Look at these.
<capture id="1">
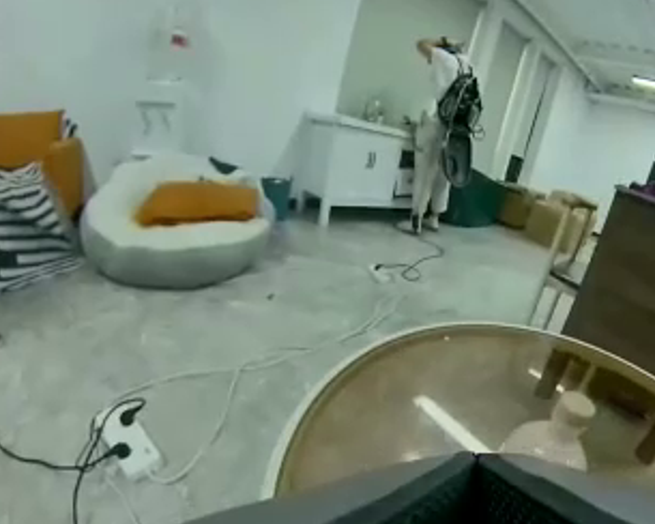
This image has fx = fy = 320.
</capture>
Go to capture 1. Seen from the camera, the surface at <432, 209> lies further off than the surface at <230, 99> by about 0.45m.
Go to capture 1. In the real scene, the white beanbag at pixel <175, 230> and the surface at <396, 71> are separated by 2.38m, point to point.
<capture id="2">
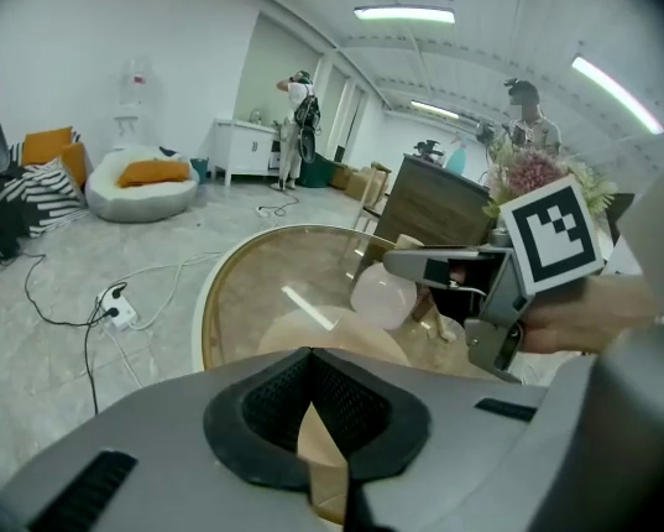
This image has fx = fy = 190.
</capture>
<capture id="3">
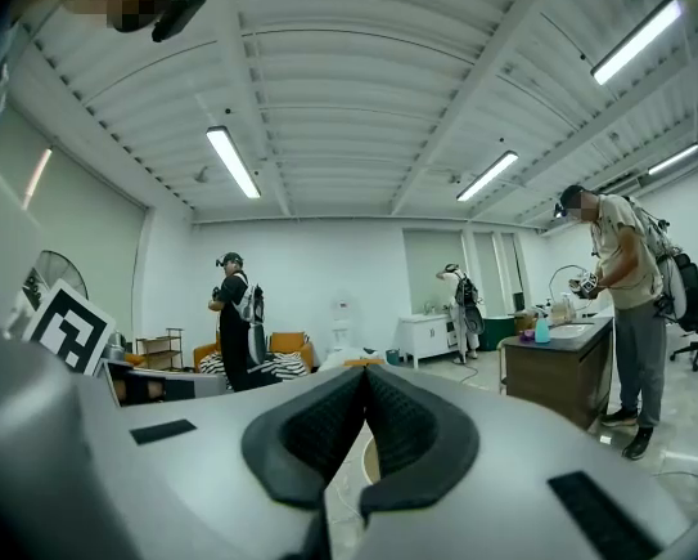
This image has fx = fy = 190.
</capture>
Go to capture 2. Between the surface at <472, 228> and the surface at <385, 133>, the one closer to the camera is the surface at <472, 228>.
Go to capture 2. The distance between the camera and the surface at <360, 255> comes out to 0.56m.
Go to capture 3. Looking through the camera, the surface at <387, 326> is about 3.25m away.
